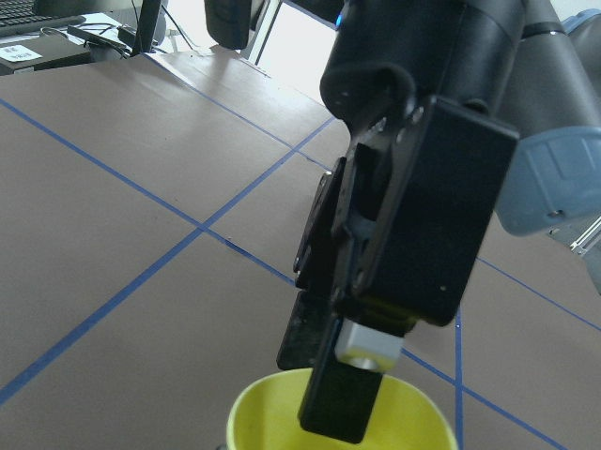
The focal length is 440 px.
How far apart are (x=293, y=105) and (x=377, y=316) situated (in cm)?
108.7

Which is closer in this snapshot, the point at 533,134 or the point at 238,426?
the point at 238,426

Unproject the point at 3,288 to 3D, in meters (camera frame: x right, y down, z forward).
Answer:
(-0.273, 0.057, 0.399)

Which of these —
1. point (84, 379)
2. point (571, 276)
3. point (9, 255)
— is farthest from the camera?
point (571, 276)

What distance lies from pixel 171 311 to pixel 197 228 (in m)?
0.155

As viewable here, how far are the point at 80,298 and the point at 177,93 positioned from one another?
59.0 cm

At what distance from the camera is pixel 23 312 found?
0.389m

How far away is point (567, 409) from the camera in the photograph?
646 mm

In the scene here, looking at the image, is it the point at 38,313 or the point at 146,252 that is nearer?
the point at 38,313

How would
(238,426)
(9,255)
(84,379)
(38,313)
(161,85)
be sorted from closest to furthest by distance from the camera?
(238,426) < (84,379) < (38,313) < (9,255) < (161,85)

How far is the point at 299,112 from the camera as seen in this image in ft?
3.733

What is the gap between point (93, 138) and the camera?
64.7cm

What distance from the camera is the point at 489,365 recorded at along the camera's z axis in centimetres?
64.4

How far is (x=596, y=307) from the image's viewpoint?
39.66 inches

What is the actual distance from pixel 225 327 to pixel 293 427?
325 millimetres

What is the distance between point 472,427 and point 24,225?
56.5 centimetres

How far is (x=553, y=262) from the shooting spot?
1.118 metres

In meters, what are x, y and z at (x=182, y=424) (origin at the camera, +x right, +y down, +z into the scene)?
(-0.102, 0.171, 0.376)

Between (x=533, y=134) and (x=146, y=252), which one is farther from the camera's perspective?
(x=146, y=252)

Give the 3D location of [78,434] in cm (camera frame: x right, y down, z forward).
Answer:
(-17.0, 16.0, 33.3)

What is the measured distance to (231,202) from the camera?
2.226 ft

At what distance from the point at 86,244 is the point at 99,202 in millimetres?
79

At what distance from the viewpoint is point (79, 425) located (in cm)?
33.8
